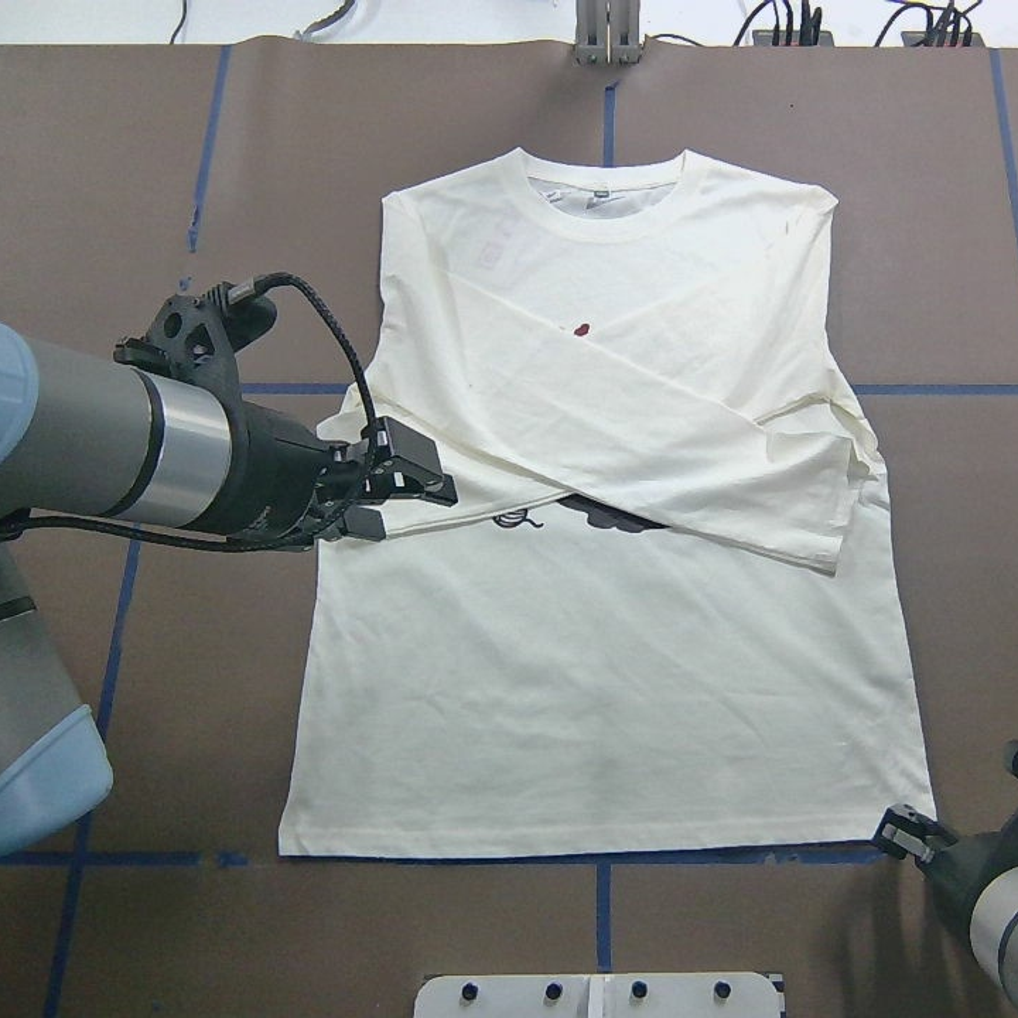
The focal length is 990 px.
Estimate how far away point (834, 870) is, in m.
0.758
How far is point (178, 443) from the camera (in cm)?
47.4
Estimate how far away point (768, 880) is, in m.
0.756
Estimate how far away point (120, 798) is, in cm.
76.5
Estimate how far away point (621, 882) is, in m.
0.751
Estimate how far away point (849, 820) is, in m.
0.765
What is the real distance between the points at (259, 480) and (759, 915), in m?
0.489
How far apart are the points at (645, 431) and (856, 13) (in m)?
0.683
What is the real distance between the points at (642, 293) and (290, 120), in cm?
40.8
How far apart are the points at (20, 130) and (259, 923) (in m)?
0.808
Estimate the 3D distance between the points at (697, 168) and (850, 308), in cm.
20.9
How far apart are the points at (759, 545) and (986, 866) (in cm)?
32.9
